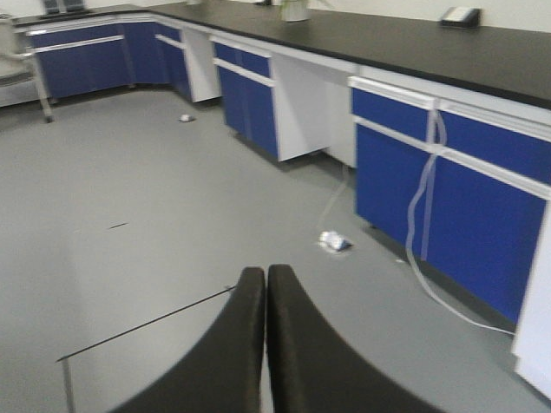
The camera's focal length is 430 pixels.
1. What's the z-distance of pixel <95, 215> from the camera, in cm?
214.3 centimeters
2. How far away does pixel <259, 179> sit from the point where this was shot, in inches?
92.4 inches
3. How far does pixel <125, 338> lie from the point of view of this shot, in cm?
144.4 centimeters
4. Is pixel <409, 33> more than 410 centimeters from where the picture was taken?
no
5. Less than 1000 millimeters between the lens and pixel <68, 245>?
no
